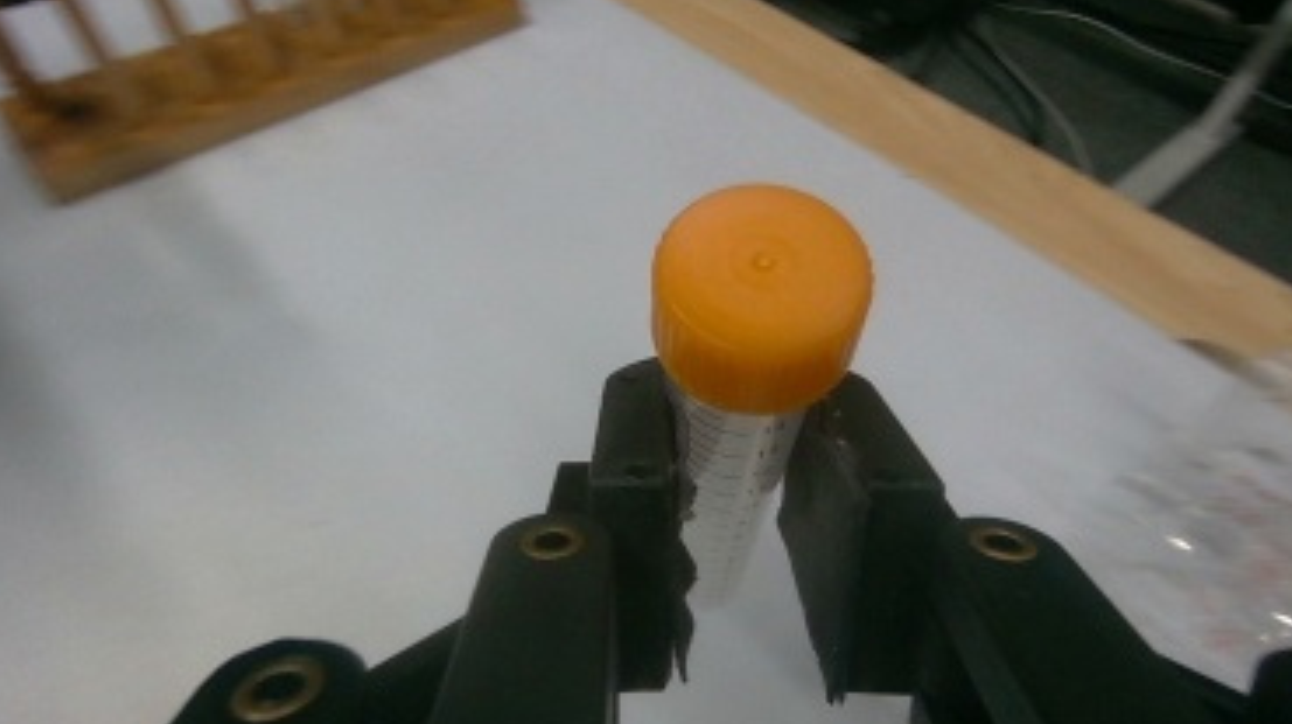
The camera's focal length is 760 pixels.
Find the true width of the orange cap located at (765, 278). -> ~1.6 cm
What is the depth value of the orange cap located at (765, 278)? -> ~5.8 cm
